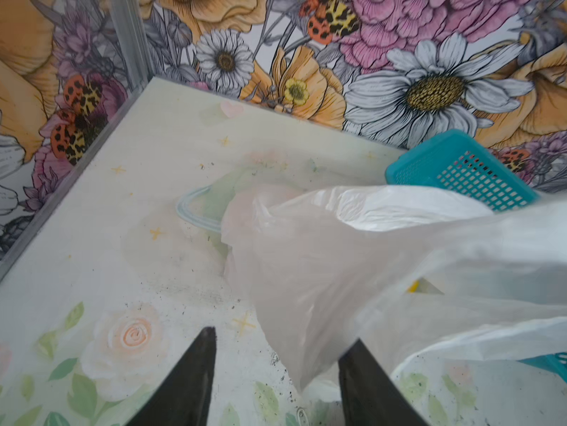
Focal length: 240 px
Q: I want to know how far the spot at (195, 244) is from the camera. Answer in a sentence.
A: Its depth is about 375 mm.
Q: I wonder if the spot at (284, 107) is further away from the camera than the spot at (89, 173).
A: Yes
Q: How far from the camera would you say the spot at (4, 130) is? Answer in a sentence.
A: I'd say 303 mm.
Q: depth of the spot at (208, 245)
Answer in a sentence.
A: I'd estimate 379 mm.
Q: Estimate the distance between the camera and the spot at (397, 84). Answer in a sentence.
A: Its depth is about 497 mm.
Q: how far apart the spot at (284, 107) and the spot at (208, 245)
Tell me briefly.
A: Estimated: 376 mm.
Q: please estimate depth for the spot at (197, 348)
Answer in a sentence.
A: It's roughly 79 mm from the lens.
